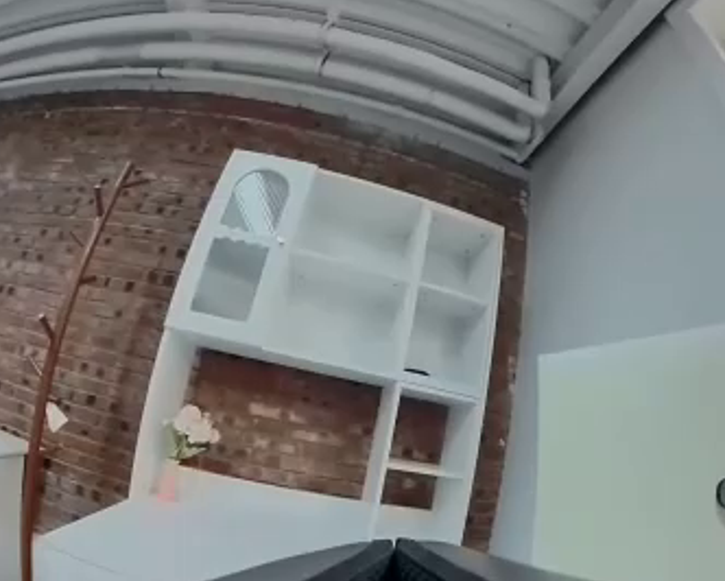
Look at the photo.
Prompt: Camera distance of point 350,361? Round it. Tell me briefly.
Response: About 37in from the camera.

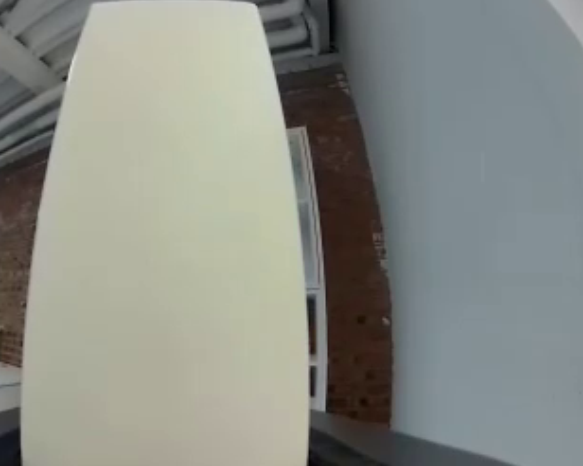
Prompt: Camera distance of point 23,288? Round it. Tell me briefly.
Response: About 54in from the camera.

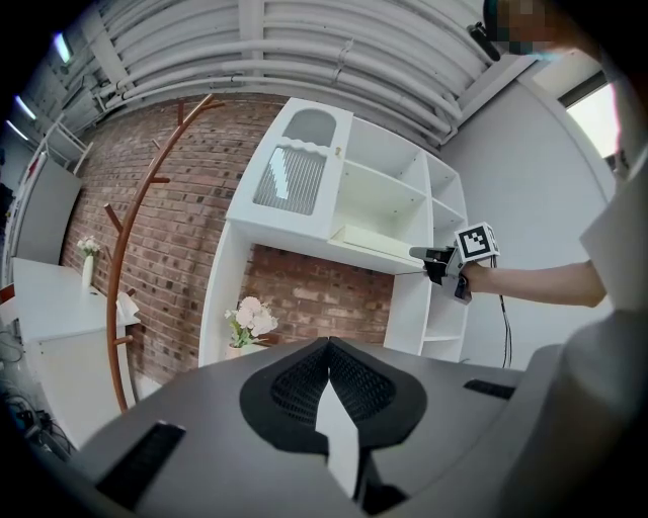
Prompt: Camera distance of point 304,287? Round it. Tell me briefly.
Response: About 28in from the camera.

